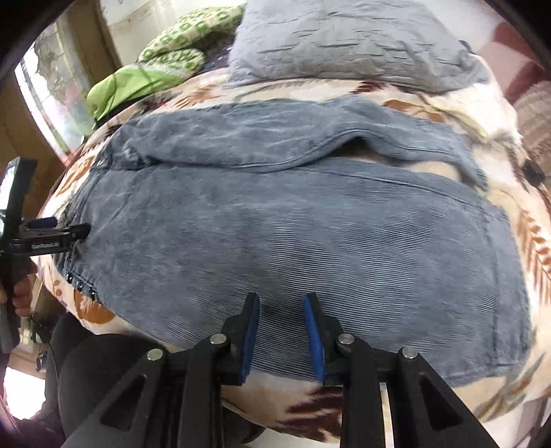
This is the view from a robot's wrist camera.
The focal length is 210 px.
(1) Is the distance from the camera to the spot at 112,293 smaller than the distance from the camera to the spot at 141,98?
Solution: yes
(2) Distance from camera: which is greater, the spot at 426,314 or the spot at 258,98?
Solution: the spot at 258,98
(3) Give the depth of the spot at 234,418 relative to the camera.
Solution: 11.0 cm
(4) the depth at the spot at 346,281?
Solution: 12.9 cm
(5) Based on this photo, what's the distance between the spot at 346,281 and the spot at 234,418?
Solution: 12.8 cm
(6) How far from the camera would you say the spot at 111,211 is?
Solution: 18.6 cm
